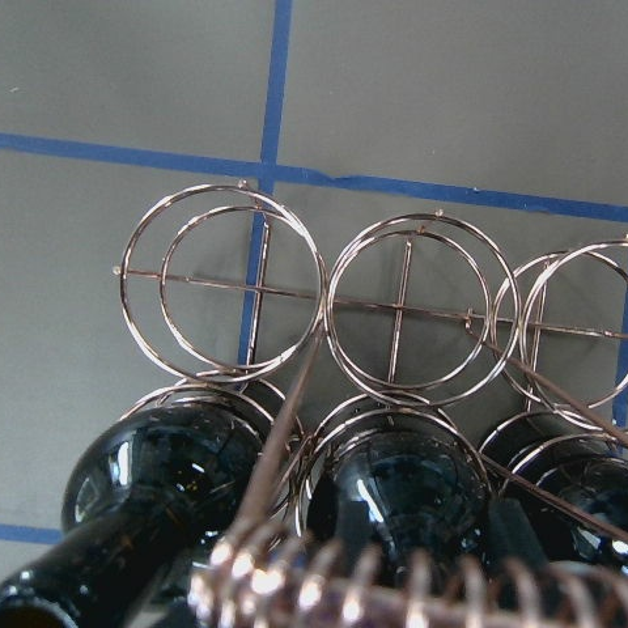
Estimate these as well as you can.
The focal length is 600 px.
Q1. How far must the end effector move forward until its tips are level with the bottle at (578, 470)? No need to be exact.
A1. 104mm

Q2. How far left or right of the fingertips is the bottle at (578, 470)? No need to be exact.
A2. right: 73mm

